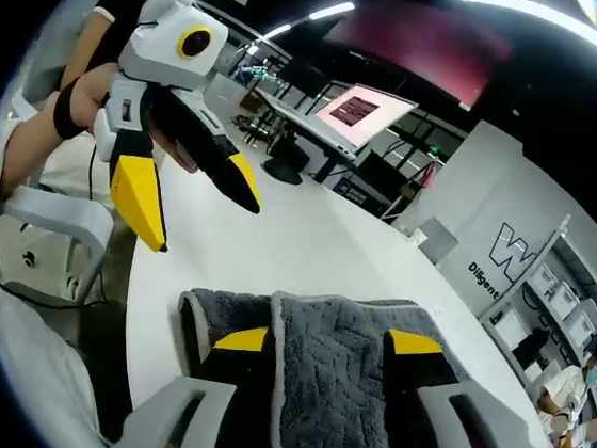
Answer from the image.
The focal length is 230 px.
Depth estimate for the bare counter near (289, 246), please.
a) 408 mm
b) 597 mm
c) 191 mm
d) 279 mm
d) 279 mm
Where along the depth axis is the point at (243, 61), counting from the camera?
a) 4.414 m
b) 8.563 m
a) 4.414 m
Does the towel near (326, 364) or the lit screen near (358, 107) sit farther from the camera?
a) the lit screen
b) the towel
a) the lit screen
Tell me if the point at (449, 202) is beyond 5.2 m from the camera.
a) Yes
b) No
b) No
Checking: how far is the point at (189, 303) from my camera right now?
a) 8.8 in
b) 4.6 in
b) 4.6 in
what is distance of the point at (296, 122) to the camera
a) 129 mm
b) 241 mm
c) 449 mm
c) 449 mm
